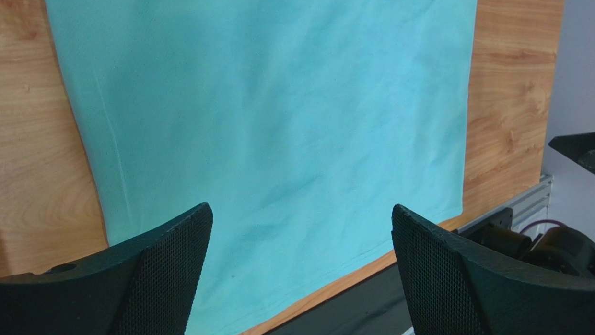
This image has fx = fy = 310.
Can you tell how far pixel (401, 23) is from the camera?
about 33.7 cm
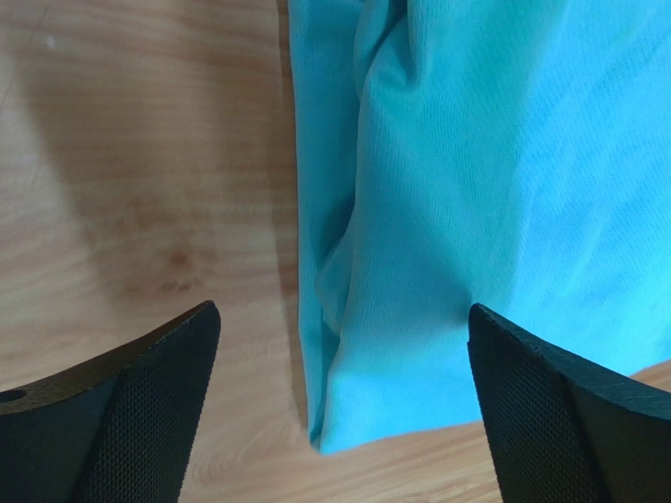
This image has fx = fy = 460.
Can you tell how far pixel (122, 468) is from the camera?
about 8.5 cm
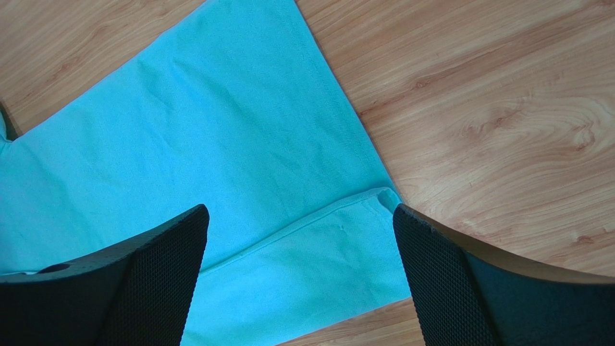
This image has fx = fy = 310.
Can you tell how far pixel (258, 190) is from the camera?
about 30.9 cm
